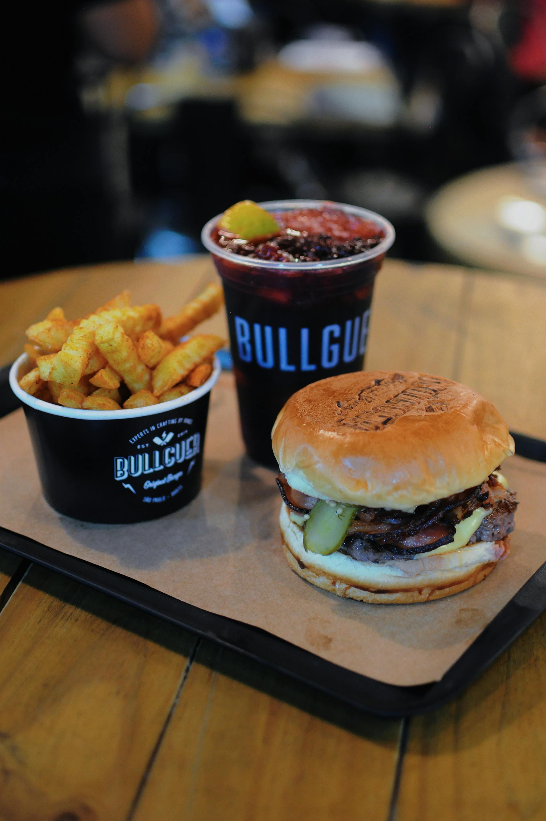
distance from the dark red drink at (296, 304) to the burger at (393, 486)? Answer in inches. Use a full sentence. The 3D distance between the dark red drink at (296, 304) and the burger at (393, 486) comes to 5 inches.
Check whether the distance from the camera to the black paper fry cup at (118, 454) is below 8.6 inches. no
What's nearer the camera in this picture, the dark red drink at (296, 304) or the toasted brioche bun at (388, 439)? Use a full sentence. In this photo, of the dark red drink at (296, 304) and the toasted brioche bun at (388, 439), the one closer to the camera is the toasted brioche bun.
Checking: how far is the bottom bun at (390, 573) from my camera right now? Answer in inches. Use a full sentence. The bottom bun at (390, 573) has a depth from the camera of 19 inches.
